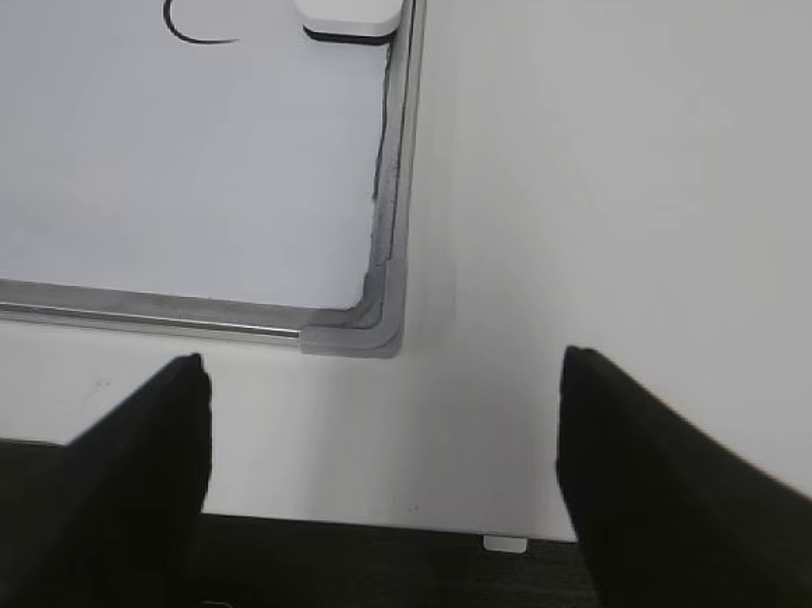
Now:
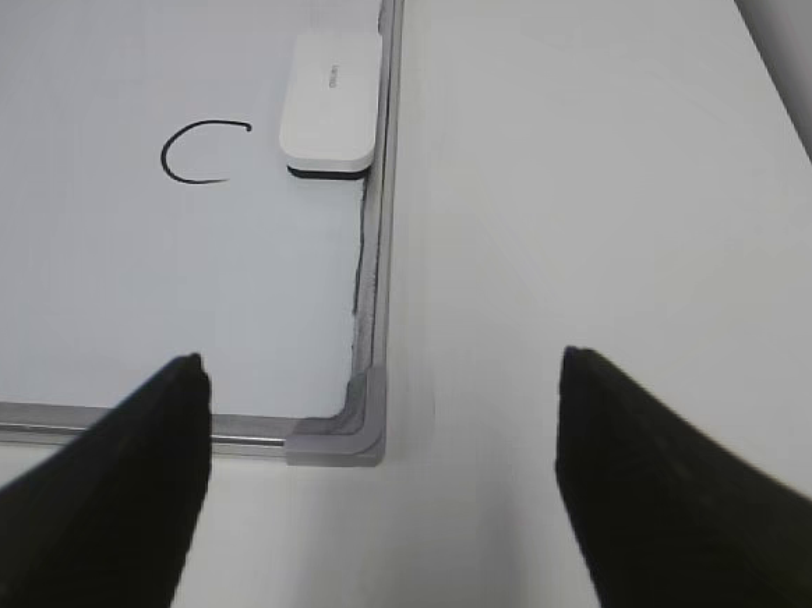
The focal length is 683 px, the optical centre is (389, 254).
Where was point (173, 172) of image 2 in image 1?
[177, 28]
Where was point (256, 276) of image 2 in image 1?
[269, 154]
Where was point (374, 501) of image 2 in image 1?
[390, 393]
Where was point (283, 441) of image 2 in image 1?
[299, 332]
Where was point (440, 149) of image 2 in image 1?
[475, 11]
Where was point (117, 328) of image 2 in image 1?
[124, 205]
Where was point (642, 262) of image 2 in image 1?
[690, 150]
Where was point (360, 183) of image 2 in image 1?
[384, 49]
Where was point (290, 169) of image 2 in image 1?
[307, 30]
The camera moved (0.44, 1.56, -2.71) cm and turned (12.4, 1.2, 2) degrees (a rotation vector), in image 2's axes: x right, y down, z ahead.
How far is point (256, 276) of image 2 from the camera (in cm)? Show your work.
In image 1: (269, 154)
Lens distortion: small
Without the rotation = (269, 154) rotated by (-12.4, -1.2, -2) degrees = (254, 307)
Parallax in y = 307 - 276 = 31 px
Pixels from centre = 307 - 254 = 53 px
Depth = (focal length * move down - pixels from centre * move ahead) / parallax = (683 * 1.56 - 53 * (-2.71)) / 31 = (1065.48 - (-143.63)) / 31 = 1209.11 / 31 = 39.0 cm
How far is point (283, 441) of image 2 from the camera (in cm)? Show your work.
In image 1: (299, 332)
Lens distortion: small
Without the rotation = (299, 332) rotated by (-12.4, -1.2, -2) degrees = (285, 492)
Parallax in y = 492 - 441 = 51 px
Pixels from centre = 492 - 254 = 238 px
Depth = (focal length * move down - pixels from centre * move ahead) / parallax = (683 * 1.56 - 238 * (-2.71)) / 51 = (1065.48 - (-644.98)) / 51 = 1710.46 / 51 = 33.5 cm
